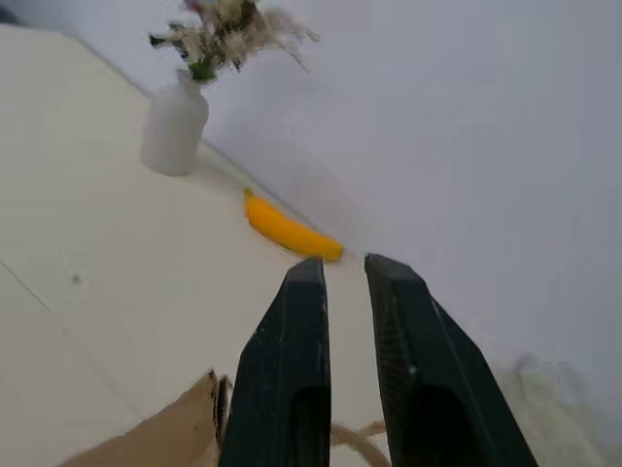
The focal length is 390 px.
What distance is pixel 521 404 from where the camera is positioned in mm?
463

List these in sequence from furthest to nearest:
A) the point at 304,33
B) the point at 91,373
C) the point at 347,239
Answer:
the point at 347,239, the point at 304,33, the point at 91,373

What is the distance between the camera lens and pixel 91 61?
79.5cm

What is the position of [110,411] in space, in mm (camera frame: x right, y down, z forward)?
(-141, 127, 275)

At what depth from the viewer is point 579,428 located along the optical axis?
484mm

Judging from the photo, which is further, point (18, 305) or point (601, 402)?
point (601, 402)

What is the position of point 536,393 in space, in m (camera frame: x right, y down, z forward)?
(0.307, 0.212, 0.505)

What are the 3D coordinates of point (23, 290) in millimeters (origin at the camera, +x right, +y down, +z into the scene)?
(-235, 47, 318)

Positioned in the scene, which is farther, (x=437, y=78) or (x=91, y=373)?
(x=437, y=78)

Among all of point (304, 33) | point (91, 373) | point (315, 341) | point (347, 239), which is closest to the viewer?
point (315, 341)

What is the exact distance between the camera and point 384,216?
586mm

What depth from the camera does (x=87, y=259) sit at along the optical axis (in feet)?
1.227

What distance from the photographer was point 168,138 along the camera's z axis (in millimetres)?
538

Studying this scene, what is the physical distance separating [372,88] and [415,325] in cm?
54.7

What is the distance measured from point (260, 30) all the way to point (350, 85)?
0.176 metres

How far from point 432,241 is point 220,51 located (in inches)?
14.90

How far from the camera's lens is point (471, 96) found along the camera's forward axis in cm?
50.1

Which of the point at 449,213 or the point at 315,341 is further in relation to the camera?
the point at 449,213

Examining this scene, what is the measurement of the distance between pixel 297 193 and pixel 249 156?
0.116 meters

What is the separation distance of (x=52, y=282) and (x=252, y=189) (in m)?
0.379

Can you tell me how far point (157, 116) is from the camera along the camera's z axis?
526mm

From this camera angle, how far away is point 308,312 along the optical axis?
71 millimetres

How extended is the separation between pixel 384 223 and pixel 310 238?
118mm
